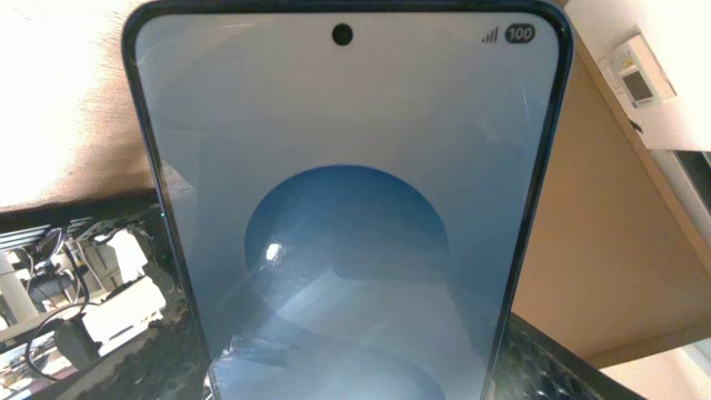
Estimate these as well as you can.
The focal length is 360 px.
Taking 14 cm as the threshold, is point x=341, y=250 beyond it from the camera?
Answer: no
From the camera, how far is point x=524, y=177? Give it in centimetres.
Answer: 7.1 cm
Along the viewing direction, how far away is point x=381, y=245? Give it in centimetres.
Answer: 7.8 cm
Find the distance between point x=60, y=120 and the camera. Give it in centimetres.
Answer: 27.2 cm
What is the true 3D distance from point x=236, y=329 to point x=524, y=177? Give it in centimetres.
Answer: 7.4 cm
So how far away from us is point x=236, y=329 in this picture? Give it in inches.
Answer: 3.4 in
